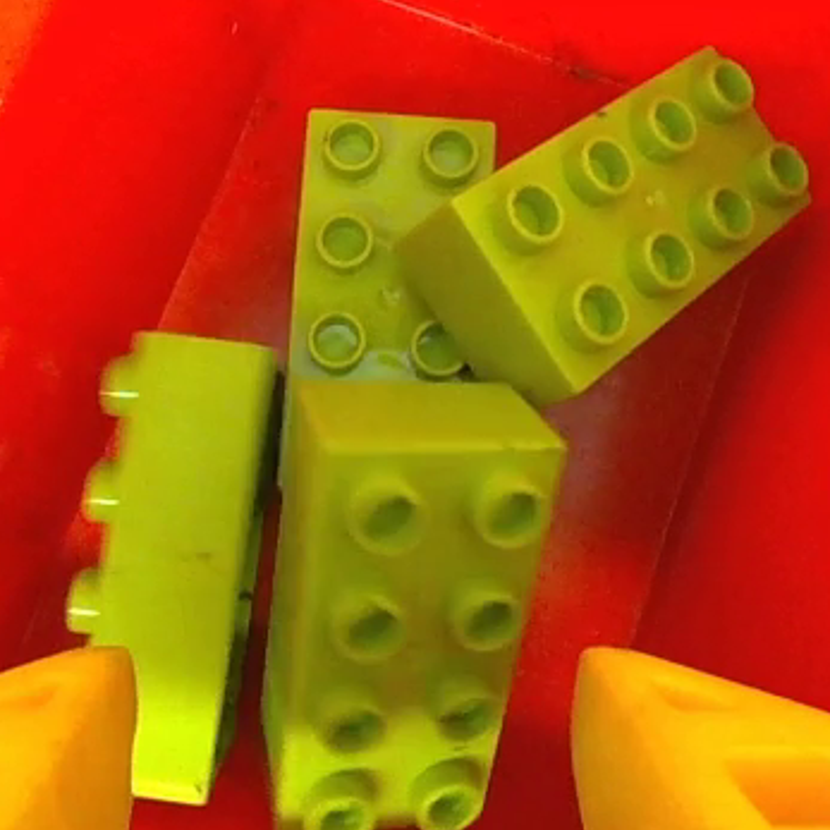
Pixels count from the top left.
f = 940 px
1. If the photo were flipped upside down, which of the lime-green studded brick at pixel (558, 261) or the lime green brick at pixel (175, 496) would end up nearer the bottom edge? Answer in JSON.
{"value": "the lime-green studded brick"}
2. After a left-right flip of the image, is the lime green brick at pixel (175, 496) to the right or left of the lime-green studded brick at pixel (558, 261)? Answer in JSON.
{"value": "right"}
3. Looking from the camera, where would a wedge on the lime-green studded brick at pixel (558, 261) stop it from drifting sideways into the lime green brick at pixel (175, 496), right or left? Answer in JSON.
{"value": "left"}
